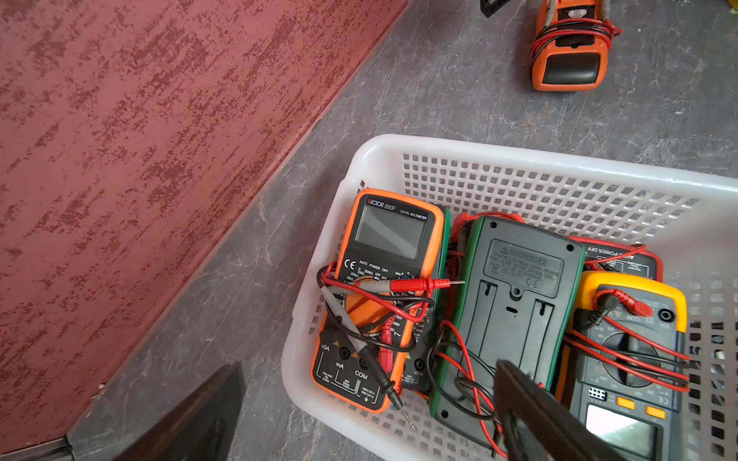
how far to the white basket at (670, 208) from the fingertips
Answer:
~29.8cm.
